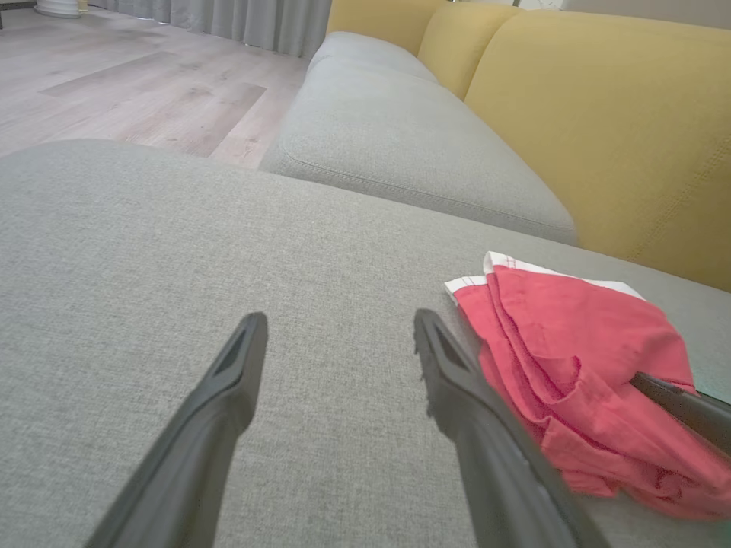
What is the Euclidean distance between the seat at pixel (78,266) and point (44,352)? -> 68mm.
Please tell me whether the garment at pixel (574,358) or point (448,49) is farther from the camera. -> Point (448,49).
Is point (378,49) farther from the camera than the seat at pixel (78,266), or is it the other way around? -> Point (378,49).
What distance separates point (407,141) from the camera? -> 671mm.
